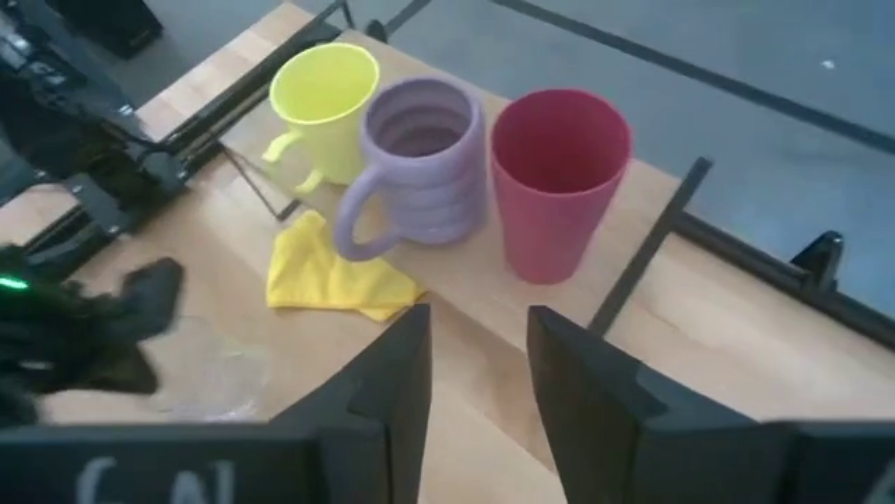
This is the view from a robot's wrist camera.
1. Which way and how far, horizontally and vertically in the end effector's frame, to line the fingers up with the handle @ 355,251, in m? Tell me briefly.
Shift 0.076 meters to the left and 0.055 meters down.
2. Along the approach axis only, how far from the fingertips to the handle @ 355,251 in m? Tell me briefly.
Close to 0.204 meters.
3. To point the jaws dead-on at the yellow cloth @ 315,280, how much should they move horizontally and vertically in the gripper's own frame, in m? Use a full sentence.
The gripper should go 0.164 meters to the left and 0.157 meters down.
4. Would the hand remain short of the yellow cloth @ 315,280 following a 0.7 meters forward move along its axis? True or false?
false
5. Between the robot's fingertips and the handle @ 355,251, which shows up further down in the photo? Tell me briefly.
In the photo, the robot's fingertips appear further down.
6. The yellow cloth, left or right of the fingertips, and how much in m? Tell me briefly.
Maybe 0.164 meters to the left.
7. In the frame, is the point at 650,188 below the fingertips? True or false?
False.
